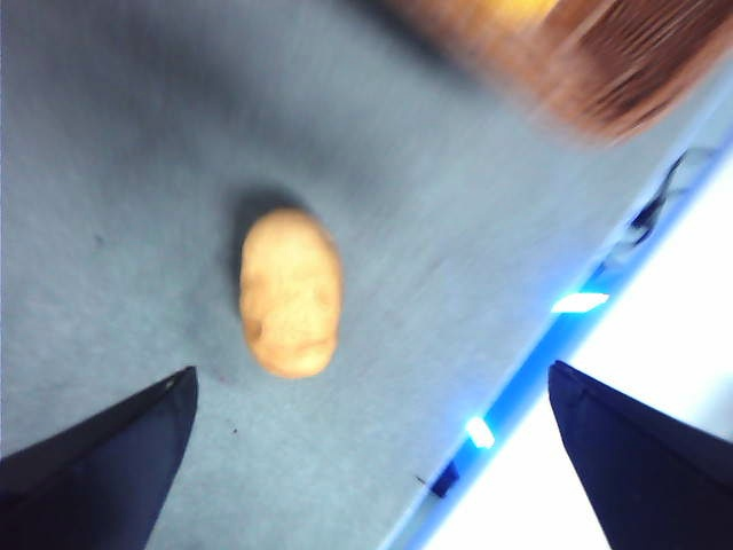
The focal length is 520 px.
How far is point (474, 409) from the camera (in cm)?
35.5
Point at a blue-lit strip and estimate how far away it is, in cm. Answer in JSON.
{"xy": [538, 367], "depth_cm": 35.8}
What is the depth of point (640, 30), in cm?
33.1
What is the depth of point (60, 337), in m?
0.33
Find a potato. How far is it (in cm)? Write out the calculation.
Pixel: (289, 292)
Endpoints: (239, 293), (341, 293)
Size in the image = 341 - 239 = 102 px
True size ≈ 5.9 cm
Depth = focal length * true size / size in the image = 520 * 5.9 / 102 = 30.1 cm
